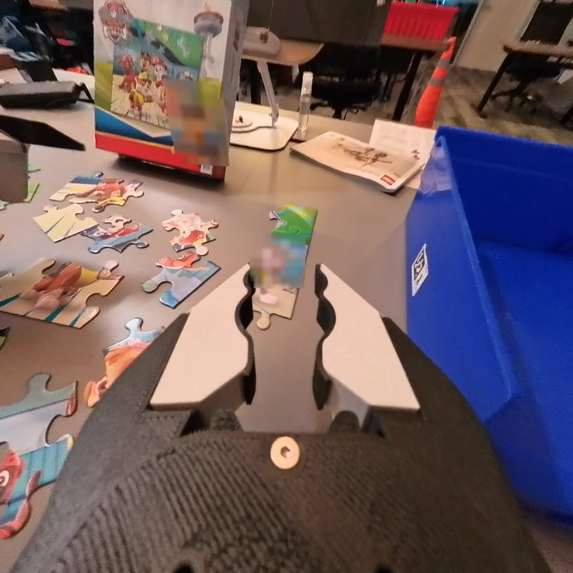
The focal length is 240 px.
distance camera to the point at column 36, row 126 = 6.6 inches
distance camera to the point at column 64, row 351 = 7.1 inches
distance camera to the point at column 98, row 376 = 6.6 inches
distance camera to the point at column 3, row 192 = 7.3 inches
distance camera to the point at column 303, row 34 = 11.8 inches
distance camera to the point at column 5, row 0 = 59.6 inches
